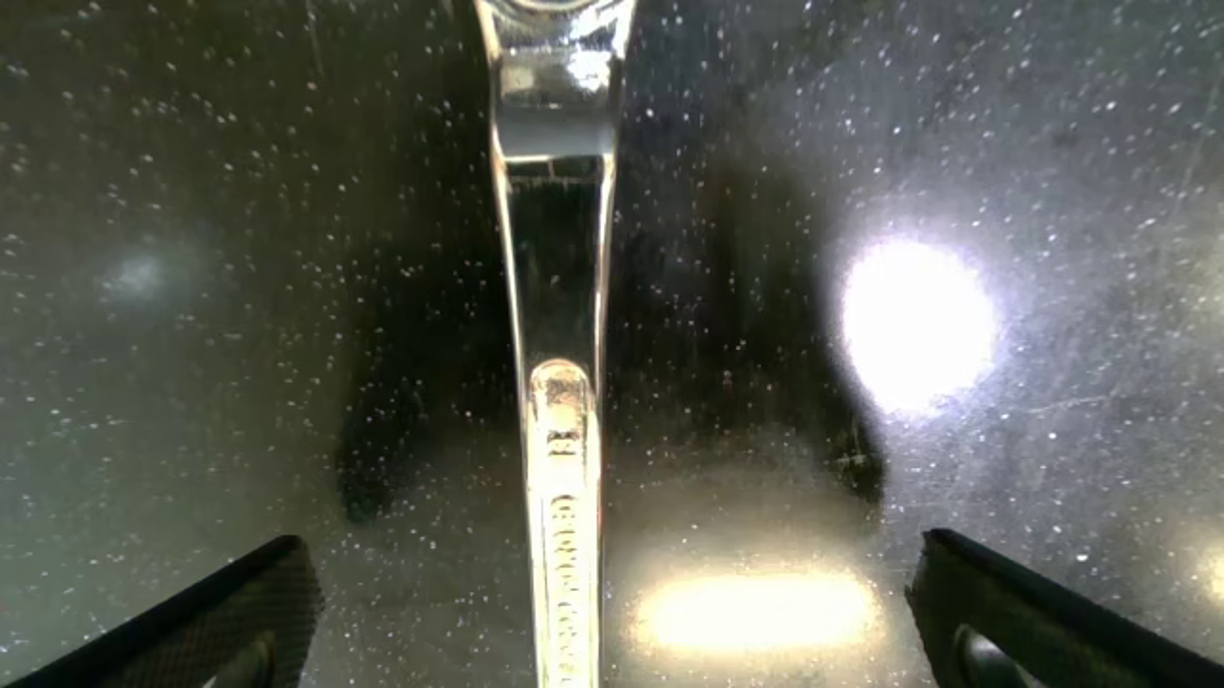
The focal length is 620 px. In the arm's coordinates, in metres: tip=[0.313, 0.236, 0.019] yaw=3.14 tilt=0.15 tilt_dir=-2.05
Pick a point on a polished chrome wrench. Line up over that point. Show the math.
Polished chrome wrench: at (555, 39)
Going straight down, the gripper lands at: (600, 541)
Gap right in the picture ≈ -0.005 m
Gap up in the picture ≈ 0.076 m
Picture right, in the arm's axes = (cos(yaw), sin(yaw)) = (cos(3.14), sin(3.14)) = (-1.000, 0.002)
Picture up, in the arm's axes = (-sin(yaw), cos(yaw)) = (-0.002, -1.000)
Move = gap right · picture right + gap up · picture up = -0.005 · (-1.000, 0.002) + 0.076 · (-0.002, -1.000) = (0.005, -0.076) m
New position = tip + move = (0.313, 0.236) + (0.005, -0.076) = (0.318, 0.160) m
Distance to move = √(0.005² + (-0.076)²) = 0.076 m
Lined up before moving (within 0.02 m)? 0.076 ≥ 0.02, so no
